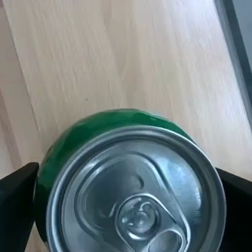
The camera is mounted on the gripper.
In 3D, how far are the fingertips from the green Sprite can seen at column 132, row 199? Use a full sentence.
The green Sprite can seen at column 132, row 199 lies roughly 37mm from the fingertips.
